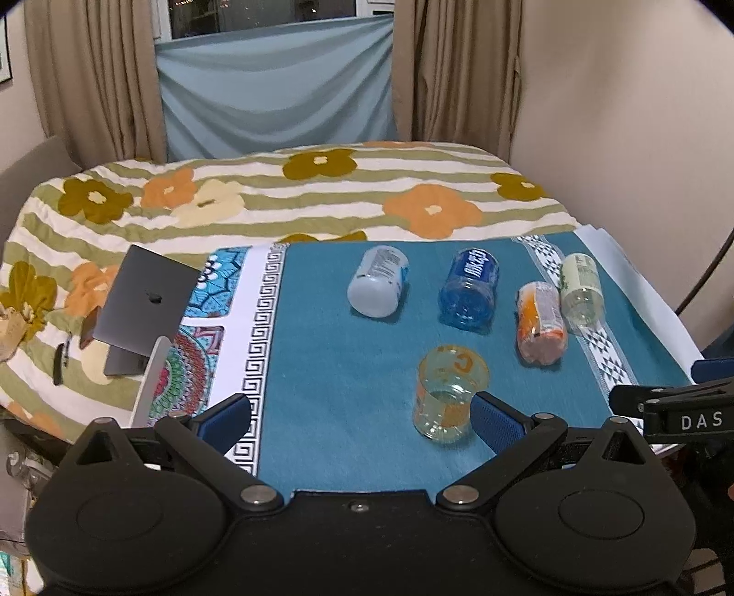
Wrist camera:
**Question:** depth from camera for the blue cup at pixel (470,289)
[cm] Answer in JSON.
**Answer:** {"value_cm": 35.7}

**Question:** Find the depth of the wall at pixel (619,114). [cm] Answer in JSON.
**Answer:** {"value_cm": 68.9}

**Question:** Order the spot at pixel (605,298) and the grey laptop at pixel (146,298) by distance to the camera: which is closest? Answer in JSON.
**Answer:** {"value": "spot at pixel (605,298)"}

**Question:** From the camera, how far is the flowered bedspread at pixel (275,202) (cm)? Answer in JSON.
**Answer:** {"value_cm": 96.2}

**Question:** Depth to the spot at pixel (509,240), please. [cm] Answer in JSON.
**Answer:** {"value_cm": 53.1}

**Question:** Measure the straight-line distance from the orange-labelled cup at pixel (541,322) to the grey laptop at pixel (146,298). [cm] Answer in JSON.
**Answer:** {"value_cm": 70.2}

